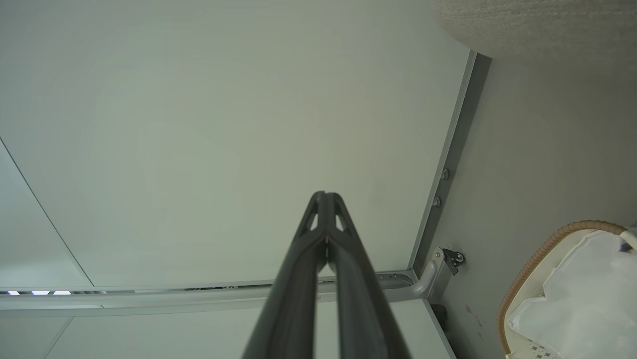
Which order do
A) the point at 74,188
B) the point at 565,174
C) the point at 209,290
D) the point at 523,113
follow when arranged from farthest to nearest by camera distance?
the point at 209,290
the point at 74,188
the point at 523,113
the point at 565,174

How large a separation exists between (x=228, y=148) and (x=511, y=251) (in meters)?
0.73

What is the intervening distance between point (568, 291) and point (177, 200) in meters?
0.86

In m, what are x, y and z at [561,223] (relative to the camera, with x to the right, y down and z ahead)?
(0.459, 0.081, 0.440)

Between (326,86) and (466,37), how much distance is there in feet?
1.15

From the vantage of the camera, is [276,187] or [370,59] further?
[276,187]

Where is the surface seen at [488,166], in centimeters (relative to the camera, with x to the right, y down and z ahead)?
(43.9, -3.3, 61.7)

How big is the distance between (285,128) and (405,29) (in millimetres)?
357

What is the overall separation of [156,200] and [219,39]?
18.44 inches

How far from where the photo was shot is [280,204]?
736 mm

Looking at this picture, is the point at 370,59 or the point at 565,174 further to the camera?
the point at 370,59

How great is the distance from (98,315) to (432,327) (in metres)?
1.03

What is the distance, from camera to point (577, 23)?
142 mm

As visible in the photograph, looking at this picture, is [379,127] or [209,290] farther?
[209,290]

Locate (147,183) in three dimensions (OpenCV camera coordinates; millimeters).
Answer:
(-464, 9, 652)

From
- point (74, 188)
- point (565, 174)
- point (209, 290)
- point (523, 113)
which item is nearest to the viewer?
point (565, 174)

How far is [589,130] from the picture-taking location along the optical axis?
0.39m

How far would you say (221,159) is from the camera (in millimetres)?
646

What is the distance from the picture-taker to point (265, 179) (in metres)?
0.69

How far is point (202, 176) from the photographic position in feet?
2.17

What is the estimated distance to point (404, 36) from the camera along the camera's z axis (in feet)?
1.78

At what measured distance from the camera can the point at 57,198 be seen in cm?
64.1

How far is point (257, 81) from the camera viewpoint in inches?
22.19
